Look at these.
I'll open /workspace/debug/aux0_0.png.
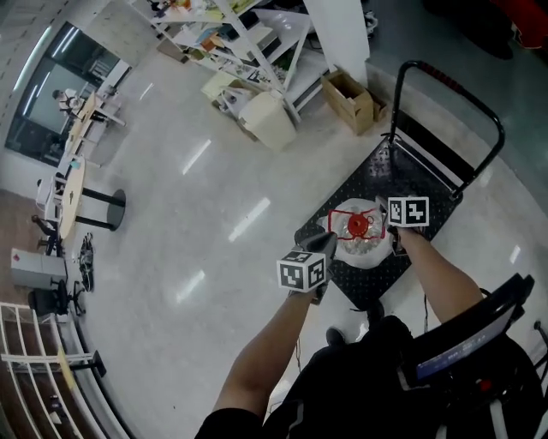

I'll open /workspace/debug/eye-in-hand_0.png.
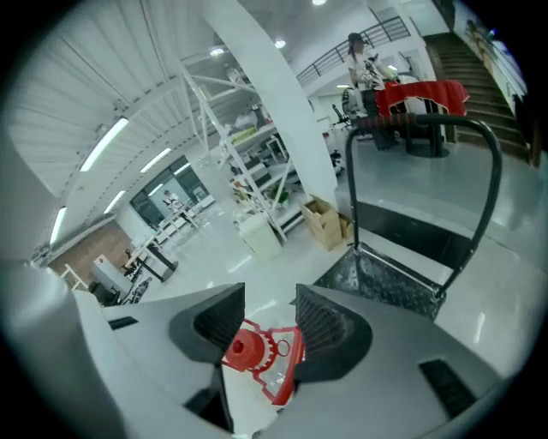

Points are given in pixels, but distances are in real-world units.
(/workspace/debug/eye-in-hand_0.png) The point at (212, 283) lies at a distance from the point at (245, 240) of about 790 mm.
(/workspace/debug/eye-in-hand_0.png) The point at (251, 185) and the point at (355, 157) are 1609 mm apart.
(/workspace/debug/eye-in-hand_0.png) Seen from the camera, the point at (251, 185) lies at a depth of 1083 mm.
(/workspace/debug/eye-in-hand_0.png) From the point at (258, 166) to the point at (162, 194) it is 5979 mm.
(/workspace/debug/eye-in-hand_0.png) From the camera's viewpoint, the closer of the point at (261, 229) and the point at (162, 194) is the point at (261, 229).
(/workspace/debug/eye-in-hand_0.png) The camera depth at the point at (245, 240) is 1176 mm.
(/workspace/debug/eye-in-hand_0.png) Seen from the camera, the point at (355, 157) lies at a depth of 1552 mm.
